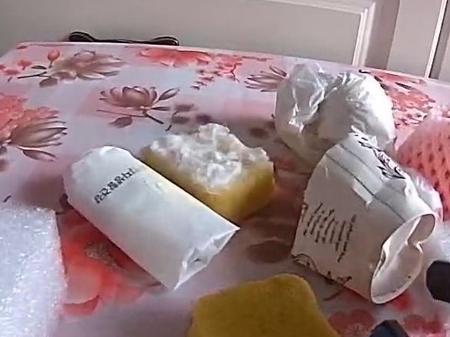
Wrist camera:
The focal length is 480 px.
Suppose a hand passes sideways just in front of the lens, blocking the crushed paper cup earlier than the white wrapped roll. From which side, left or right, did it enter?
right
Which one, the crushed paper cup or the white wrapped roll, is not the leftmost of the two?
the crushed paper cup
